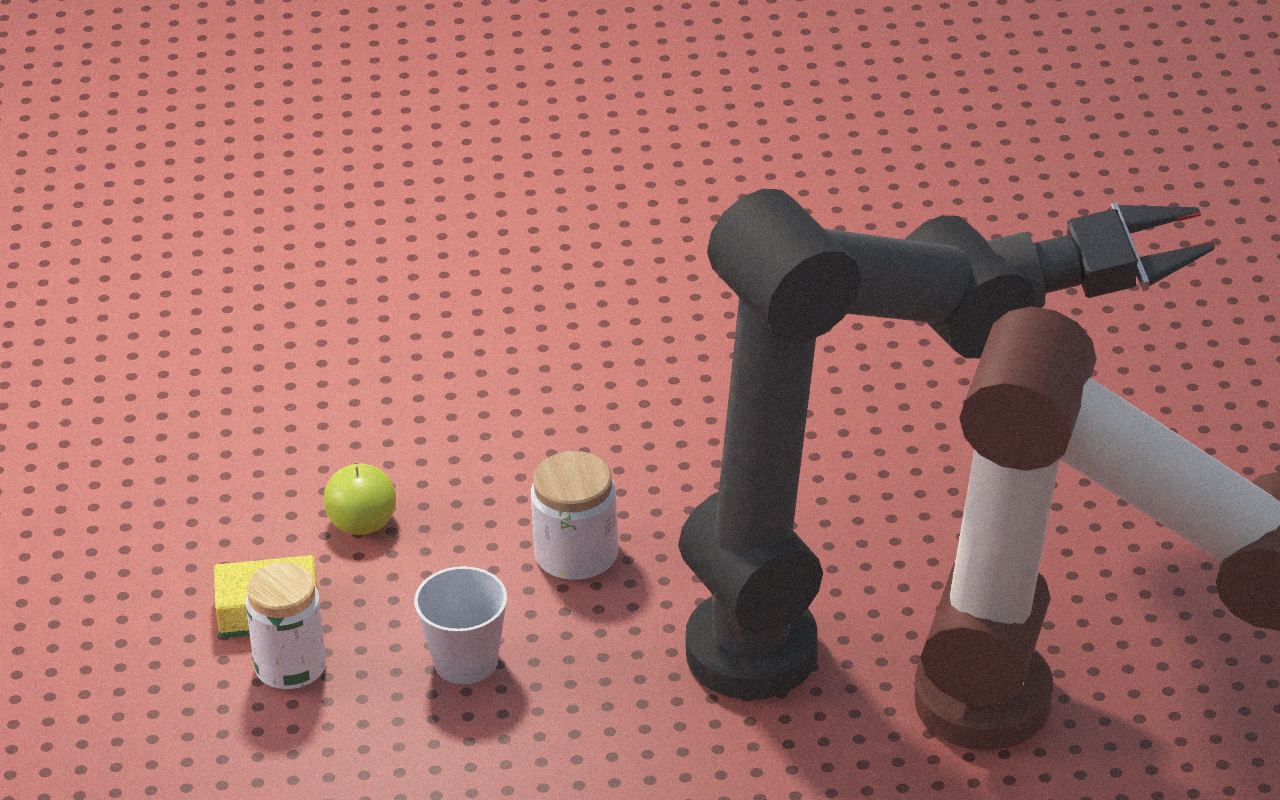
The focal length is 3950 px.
Of the spot at pixel (871, 119) and the jar located at (285, 626), which is a longer way from the camera? Tell me briefly. The spot at pixel (871, 119) is farther.
From where this photo was taken, how far away is the spot at pixel (1061, 266)? Report lengths in meters. Round it. Tell me briefly. 3.7 metres.
What's the distance to the cup located at (462, 622) from the camera position? Report lengths in meters. Round it. Tell me briefly. I'd say 3.7 metres.
If I'm looking through this camera, how far away is the spot at pixel (883, 284)? Report lengths in meters. Round it. Tell me briefly. Its depth is about 3.5 metres.
